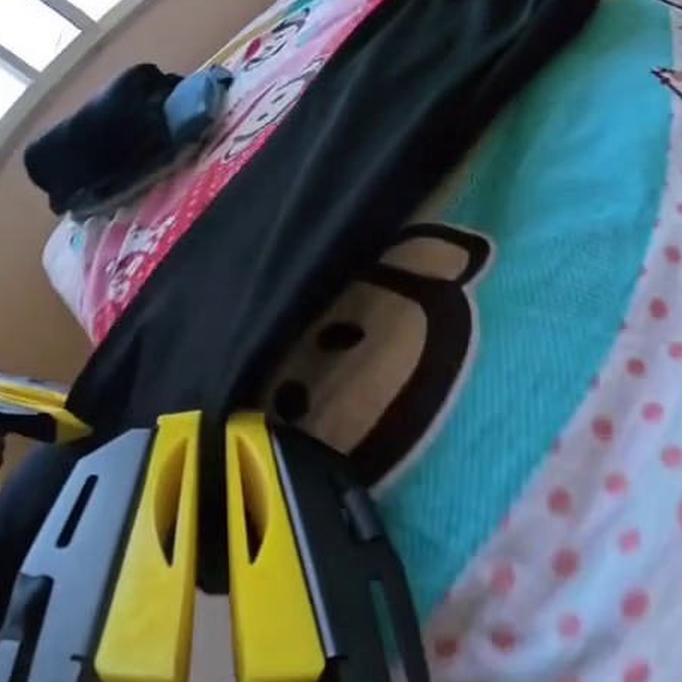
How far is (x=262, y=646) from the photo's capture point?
0.054 m

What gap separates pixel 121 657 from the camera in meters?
0.045

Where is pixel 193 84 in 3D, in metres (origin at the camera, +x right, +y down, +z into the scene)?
(-0.216, -0.455, 0.641)

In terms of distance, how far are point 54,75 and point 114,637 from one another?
1689 mm

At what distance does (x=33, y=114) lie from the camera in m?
1.064

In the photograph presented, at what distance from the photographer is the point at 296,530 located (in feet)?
0.256

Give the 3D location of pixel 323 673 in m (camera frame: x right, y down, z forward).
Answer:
(0.001, 0.052, 0.054)

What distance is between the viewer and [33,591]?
1.96 inches

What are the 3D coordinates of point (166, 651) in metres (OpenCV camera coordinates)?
(-0.024, 0.047, 0.048)

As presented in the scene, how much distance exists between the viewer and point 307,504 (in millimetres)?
85

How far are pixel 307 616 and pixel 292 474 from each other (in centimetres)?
3.6

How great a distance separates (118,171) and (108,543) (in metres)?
0.605

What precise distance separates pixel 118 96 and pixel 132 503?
632mm

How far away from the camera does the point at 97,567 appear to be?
58mm

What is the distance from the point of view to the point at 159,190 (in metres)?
0.527

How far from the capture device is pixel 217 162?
473 mm
